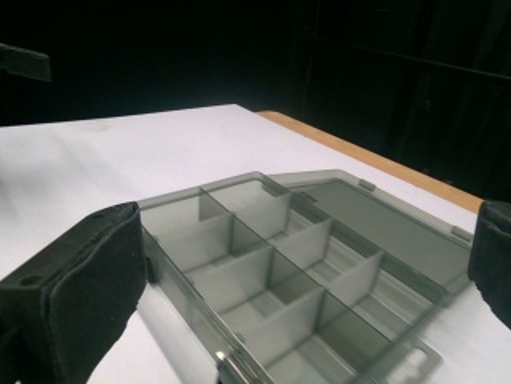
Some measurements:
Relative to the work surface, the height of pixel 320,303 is 0.031 m.
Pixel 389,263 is 0.039 m above the work surface.
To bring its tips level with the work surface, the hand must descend 0.128 m.
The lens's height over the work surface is 0.186 m.
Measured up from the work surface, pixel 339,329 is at 0.022 m.
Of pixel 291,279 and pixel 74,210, pixel 291,279 is higher.
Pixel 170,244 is 0.033 m above the work surface.
